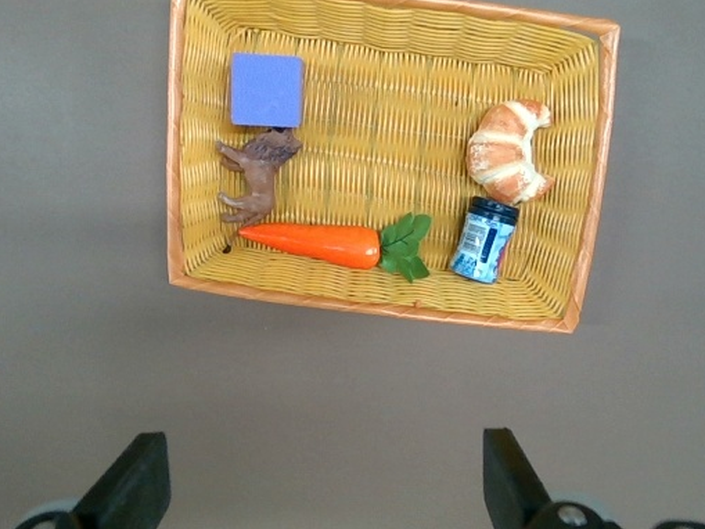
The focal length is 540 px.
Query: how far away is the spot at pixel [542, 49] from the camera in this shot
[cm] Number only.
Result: 48.0
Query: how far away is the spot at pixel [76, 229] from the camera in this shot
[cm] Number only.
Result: 56.0
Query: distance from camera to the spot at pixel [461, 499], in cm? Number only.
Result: 60.8
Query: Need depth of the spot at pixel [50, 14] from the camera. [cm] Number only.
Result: 52.0
